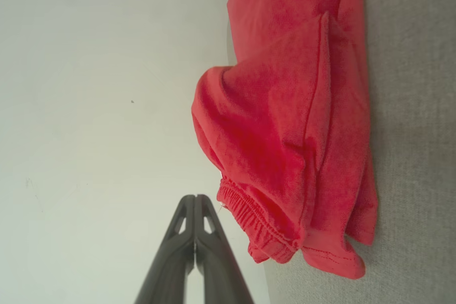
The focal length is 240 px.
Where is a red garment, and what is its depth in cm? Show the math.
Location: (280, 107)
Endpoints: (199, 144), (368, 132)
Span in the image = sqrt((368 - 199)^2 + (144 - 132)^2) = 169 px
Real span: about 13.3 cm
Distance = focal length * real span / span in the image = 240 * 13.3 / 169 = 18.9 cm
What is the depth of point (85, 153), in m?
0.548
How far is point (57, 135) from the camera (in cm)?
53.6
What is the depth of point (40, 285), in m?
0.621
